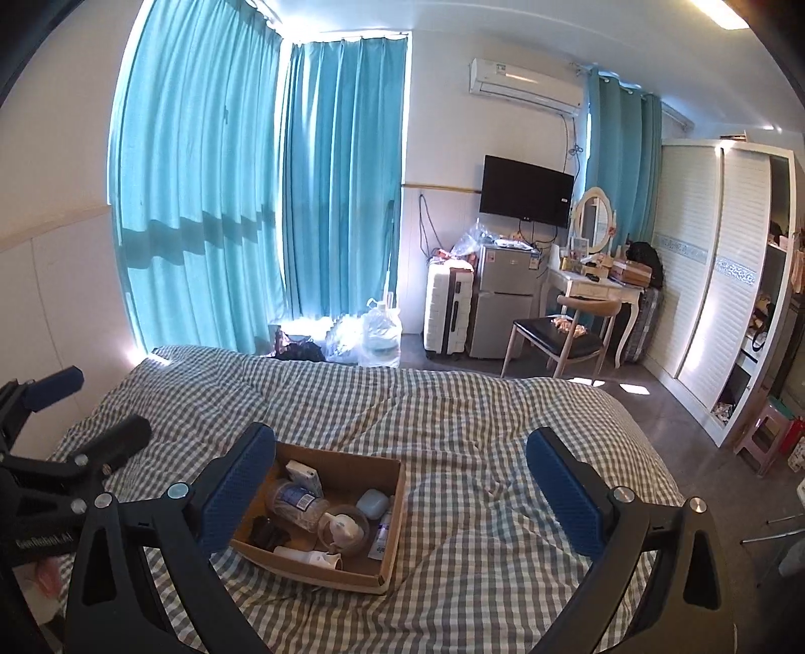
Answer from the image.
The maximum extent of the white suitcase at x=448, y=298 is roughly 0.66 m.
Measured from the camera, the box at x=633, y=273 is 1.82 m away.
The real-world width of the white suitcase at x=448, y=298 is close to 0.30 m.
The white suitcase at x=448, y=298 is at a depth of 1.98 m.
